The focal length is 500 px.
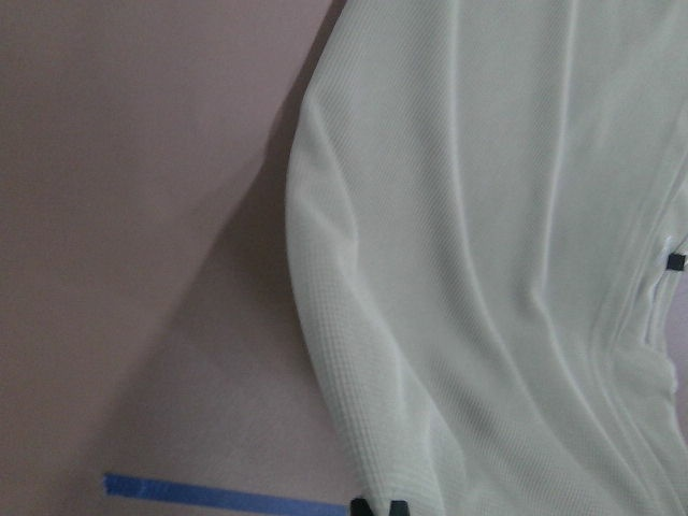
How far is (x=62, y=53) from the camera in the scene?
0.190 m

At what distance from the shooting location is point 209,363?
23.8 centimetres

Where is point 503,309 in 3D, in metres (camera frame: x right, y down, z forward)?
(0.101, 0.031, 0.319)

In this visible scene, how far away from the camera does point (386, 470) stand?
0.524 feet

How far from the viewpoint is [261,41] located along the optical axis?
0.732 ft

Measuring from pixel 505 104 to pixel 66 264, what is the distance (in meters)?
0.245

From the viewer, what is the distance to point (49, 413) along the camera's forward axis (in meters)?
0.210

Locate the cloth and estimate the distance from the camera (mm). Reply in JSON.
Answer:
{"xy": [484, 268], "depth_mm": 306}

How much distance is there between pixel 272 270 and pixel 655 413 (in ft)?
1.199

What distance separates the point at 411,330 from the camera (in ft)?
0.913

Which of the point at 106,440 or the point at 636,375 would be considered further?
the point at 636,375

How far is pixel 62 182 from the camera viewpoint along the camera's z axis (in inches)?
7.80

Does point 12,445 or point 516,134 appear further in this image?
point 516,134

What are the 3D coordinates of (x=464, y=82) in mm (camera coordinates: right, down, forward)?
(66, -99, 276)

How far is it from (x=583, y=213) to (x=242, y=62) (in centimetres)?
24.7

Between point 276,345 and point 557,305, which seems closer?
point 276,345

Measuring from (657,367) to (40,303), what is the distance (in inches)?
17.40

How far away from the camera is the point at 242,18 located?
218 millimetres
